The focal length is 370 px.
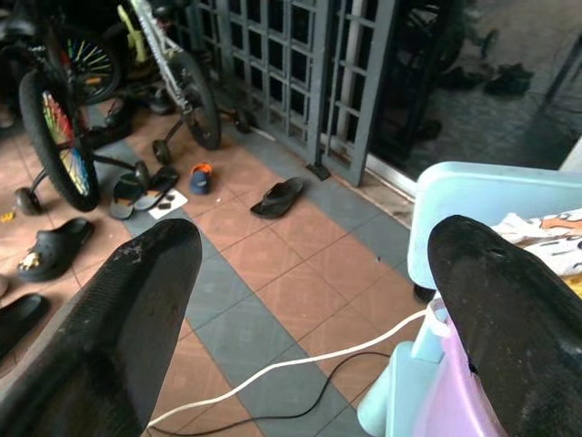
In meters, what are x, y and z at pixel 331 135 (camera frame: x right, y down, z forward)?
(0.132, -0.297, 1.315)

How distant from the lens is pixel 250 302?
100.1 cm

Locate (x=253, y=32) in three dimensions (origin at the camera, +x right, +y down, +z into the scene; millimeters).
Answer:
(-153, -689, 1352)

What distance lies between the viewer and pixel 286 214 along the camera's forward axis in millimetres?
1224

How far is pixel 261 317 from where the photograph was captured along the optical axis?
0.973 metres

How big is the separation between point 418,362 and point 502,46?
80.4 centimetres

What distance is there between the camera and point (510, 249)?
0.080m

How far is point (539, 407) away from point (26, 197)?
4.657 ft

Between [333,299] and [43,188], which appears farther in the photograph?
[43,188]

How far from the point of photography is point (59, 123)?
113.9cm

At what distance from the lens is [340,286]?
103.8cm

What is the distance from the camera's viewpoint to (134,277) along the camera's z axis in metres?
0.068

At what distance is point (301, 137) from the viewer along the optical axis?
55.53 inches

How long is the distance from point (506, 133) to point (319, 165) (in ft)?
2.003

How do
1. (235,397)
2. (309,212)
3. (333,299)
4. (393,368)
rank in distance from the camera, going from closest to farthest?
(393,368), (235,397), (333,299), (309,212)

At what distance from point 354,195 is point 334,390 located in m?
0.662

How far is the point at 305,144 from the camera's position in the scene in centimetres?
138.6

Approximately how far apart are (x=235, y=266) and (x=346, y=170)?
51.6cm

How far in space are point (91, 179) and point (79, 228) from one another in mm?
182

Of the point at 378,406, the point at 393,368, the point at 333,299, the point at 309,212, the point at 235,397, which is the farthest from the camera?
the point at 309,212

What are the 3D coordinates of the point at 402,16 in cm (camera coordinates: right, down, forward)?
(29.7, -55.5, 100.3)

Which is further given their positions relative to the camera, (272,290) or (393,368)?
(272,290)

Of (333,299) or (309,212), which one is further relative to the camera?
(309,212)
